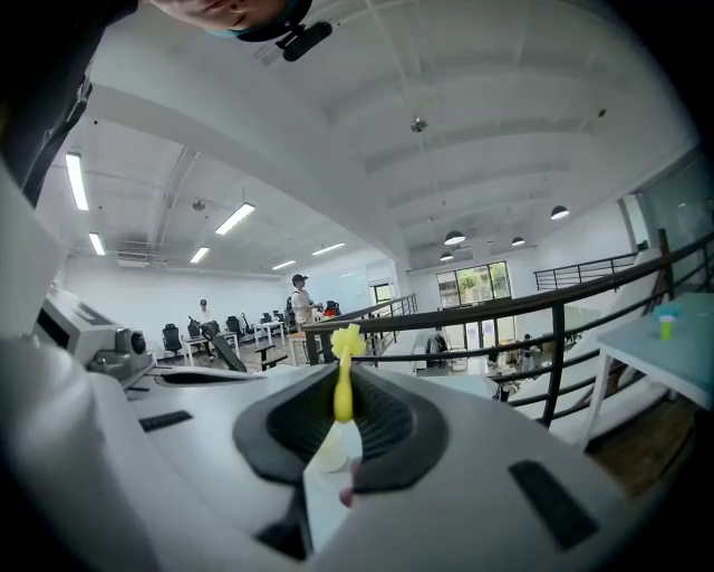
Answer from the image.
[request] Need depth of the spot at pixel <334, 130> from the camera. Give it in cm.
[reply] 200.0 centimeters
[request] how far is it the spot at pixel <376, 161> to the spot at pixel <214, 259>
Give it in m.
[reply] 6.011 meters
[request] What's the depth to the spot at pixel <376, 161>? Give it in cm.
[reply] 281.9 centimeters
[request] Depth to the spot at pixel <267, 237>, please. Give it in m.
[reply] 4.995 meters
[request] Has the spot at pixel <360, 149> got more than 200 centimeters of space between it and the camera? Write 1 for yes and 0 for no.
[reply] 1
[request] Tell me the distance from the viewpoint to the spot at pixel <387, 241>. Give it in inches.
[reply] 149.0 inches
